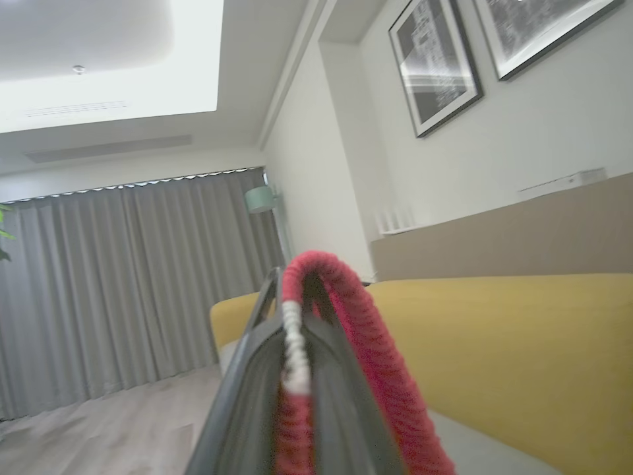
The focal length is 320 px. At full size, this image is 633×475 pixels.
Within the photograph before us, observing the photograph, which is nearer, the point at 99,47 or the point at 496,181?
the point at 496,181

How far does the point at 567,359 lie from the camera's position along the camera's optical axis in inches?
25.60

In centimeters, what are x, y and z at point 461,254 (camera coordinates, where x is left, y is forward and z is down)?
(-55.7, 128.3, 7.0)

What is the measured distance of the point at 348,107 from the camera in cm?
202.8

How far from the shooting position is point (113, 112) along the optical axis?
2.557m

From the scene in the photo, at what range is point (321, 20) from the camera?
6.483ft

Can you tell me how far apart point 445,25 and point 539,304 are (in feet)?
4.280

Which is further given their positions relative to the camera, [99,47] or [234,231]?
[234,231]

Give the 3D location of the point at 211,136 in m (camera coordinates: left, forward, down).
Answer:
(1.121, 3.400, -1.078)

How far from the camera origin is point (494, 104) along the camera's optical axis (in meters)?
1.347

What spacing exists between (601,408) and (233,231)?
335.9 cm

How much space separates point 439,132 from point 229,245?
2.553 meters

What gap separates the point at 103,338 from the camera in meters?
2.967

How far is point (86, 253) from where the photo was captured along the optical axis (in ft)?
10.067

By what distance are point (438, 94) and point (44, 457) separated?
3056 mm

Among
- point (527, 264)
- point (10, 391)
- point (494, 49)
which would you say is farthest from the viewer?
point (10, 391)

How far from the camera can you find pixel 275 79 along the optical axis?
9.032 ft

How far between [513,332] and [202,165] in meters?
3.485

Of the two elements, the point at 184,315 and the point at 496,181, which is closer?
the point at 496,181

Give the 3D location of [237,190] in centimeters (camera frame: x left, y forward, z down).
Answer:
(91.1, 369.5, -53.4)

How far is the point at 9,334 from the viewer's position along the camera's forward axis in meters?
2.706

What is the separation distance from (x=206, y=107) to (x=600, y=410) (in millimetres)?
3142

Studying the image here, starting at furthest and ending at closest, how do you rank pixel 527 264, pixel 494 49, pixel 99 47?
pixel 99 47 > pixel 494 49 > pixel 527 264
